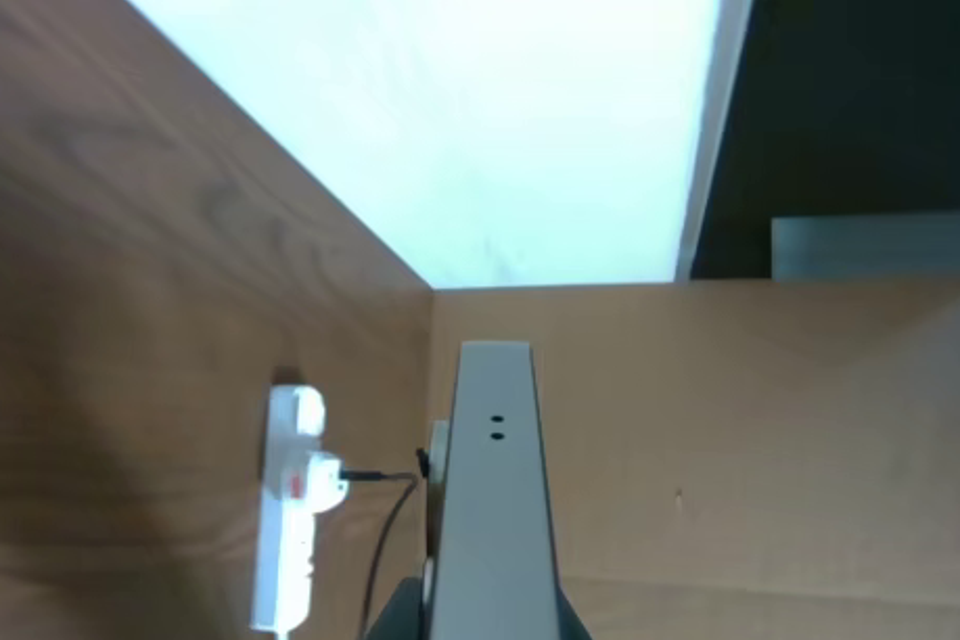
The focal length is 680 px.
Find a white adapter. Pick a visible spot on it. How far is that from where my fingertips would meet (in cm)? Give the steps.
Where the fingertips would meet: pixel (477, 615), depth ~ 9.5 cm
White adapter: pixel (304, 488), depth ~ 56.4 cm
Ahead = object depth - fingertip depth = 56.4 - 9.5 = 46.9 cm
Right of the fingertips ~ -14.8 cm
Down from the fingertips ~ 6.0 cm
Total distance = sqrt(ahead**2 + right**2 + down**2) = sqrt(46.9**2 + (-14.8)**2 + 6.0**2) = 49.5 cm
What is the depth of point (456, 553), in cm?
8.3
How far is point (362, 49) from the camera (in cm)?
46.7
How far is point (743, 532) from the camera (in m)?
0.869
